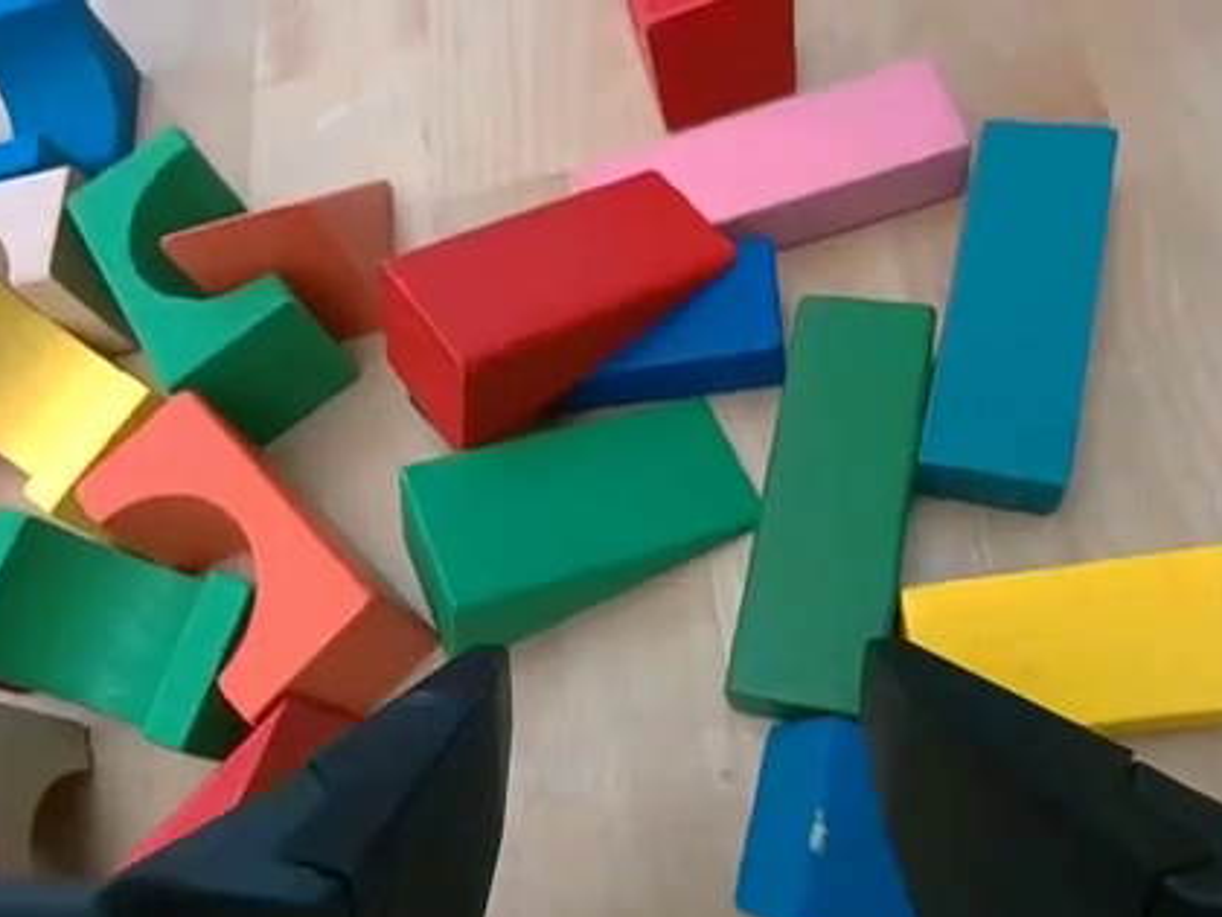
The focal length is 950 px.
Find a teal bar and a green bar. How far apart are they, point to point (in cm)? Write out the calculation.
Teal bar: pixel (1034, 243), depth ~ 16.7 cm
Green bar: pixel (845, 446), depth ~ 15.9 cm
Difference across the image ~ 5.1 cm
Depth difference = 16.7 - 15.9 = 0.8 cm
Straight-line distance = sqrt(difference across the image**2 + depth difference**2) = sqrt(5.1**2 + 0.8**2) = 5.2 cm
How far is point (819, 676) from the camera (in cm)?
14.7
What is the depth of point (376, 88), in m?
0.233
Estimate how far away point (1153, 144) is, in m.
0.183
